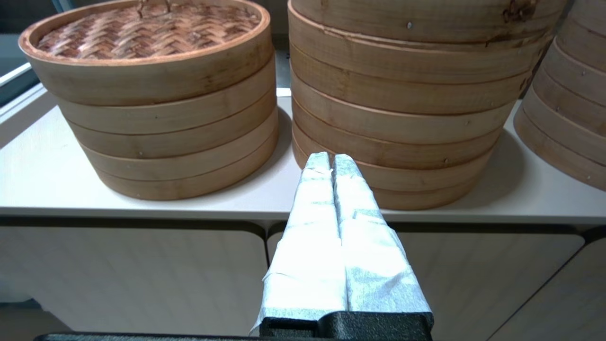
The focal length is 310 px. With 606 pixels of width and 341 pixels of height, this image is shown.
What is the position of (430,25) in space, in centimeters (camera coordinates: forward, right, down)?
(24.1, 10.1, -11.8)

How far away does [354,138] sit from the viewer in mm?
336

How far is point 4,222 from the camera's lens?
40.5 cm

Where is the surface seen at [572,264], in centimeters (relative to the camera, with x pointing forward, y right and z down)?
(43.5, 38.6, 12.8)

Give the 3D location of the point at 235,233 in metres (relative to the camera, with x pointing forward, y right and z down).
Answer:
(0.399, -0.088, 0.076)

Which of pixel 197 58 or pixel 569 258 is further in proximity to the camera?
pixel 569 258

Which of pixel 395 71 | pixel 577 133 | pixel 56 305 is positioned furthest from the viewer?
pixel 56 305

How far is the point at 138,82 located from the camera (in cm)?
28.8

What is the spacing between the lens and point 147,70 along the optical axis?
0.926ft

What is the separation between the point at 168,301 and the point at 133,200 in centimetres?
24.9

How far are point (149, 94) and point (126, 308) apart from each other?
46.2cm

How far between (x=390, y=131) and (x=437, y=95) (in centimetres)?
5.5

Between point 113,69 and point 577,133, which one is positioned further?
point 577,133

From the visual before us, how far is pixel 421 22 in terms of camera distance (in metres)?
0.241

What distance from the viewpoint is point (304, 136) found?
388mm

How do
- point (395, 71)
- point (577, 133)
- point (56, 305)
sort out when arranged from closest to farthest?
point (395, 71)
point (577, 133)
point (56, 305)

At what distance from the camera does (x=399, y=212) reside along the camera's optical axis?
37.8 cm

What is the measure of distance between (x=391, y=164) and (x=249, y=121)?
174 mm

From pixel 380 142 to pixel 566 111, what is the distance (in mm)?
274

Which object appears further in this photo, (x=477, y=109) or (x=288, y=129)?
(x=288, y=129)

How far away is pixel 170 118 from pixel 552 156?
1.665 feet

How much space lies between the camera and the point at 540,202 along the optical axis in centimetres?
38.9

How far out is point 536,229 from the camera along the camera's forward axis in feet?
1.305
